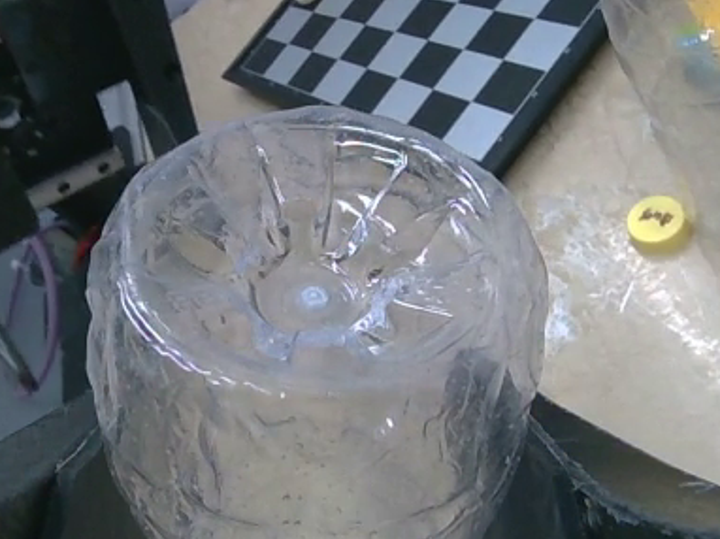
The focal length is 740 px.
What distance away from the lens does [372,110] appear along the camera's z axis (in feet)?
1.73

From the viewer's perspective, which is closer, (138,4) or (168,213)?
(168,213)

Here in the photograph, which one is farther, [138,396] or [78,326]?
[78,326]

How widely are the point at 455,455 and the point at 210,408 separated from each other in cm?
3.2

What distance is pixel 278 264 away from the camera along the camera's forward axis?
10.4cm

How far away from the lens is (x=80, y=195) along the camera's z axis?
322 mm

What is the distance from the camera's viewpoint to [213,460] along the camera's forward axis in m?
0.09

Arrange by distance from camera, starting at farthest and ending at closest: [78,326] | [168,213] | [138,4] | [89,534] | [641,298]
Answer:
[78,326] → [641,298] → [138,4] → [168,213] → [89,534]

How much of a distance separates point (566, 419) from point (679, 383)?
0.28 meters

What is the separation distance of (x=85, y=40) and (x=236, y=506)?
0.24 m

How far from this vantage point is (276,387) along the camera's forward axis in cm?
8.7

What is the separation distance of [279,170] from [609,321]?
0.31 metres

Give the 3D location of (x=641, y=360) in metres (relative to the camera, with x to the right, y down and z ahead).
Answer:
(0.137, 0.045, 0.367)

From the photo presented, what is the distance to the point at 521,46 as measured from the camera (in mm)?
483

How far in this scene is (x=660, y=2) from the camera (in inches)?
9.99

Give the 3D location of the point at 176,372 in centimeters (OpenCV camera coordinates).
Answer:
(-2.2, 1.2, 8.9)

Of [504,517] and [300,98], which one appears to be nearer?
[504,517]

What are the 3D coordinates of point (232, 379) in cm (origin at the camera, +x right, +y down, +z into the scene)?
(-1.5, 1.3, 8.7)

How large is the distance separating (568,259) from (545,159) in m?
0.07

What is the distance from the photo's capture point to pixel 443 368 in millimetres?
93

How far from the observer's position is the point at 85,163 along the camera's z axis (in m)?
0.32

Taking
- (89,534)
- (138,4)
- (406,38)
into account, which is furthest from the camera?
(406,38)

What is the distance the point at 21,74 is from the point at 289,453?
0.24 meters
